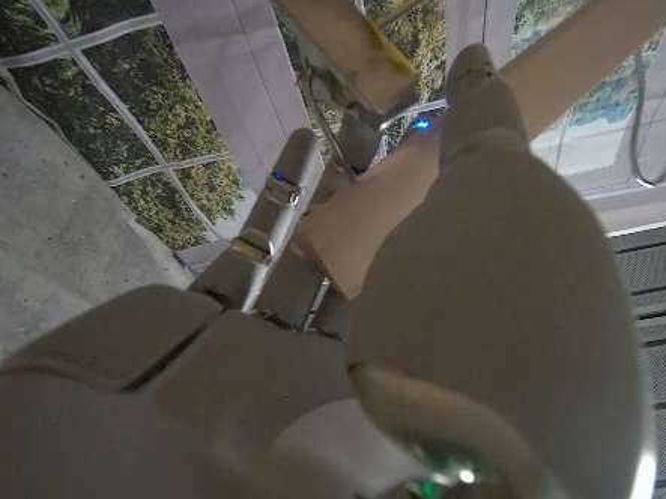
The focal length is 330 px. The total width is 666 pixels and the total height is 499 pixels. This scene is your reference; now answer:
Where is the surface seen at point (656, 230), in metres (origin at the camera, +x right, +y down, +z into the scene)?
(1.541, -0.083, 1.438)

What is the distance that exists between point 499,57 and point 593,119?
22.9cm

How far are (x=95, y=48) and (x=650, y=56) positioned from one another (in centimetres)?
83.8

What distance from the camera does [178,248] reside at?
2.665 feet

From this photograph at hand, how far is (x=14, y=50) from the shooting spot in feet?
1.69

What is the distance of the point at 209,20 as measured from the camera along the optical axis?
482mm

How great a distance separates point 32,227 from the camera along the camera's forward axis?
0.59 metres

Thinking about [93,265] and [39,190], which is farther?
[93,265]

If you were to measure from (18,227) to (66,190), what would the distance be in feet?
0.31

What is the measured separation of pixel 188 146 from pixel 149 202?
0.17 m

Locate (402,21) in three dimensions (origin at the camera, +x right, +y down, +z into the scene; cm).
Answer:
(10.1, -30.0, 47.2)

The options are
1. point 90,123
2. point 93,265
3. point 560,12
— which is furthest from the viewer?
point 93,265

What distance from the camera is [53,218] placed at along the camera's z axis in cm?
62.3

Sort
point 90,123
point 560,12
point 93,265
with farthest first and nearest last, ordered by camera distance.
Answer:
point 93,265 → point 90,123 → point 560,12

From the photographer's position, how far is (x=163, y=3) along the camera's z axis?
0.47 meters

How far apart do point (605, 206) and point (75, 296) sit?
3.651 ft

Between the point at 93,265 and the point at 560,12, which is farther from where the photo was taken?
the point at 93,265

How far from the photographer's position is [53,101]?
565 millimetres

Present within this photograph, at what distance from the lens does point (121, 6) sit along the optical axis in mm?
475

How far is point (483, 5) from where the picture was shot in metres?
0.45

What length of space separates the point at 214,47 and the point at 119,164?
286 millimetres

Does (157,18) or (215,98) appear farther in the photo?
(215,98)

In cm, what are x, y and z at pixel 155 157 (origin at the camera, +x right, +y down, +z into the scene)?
(-31.2, -15.2, 63.5)
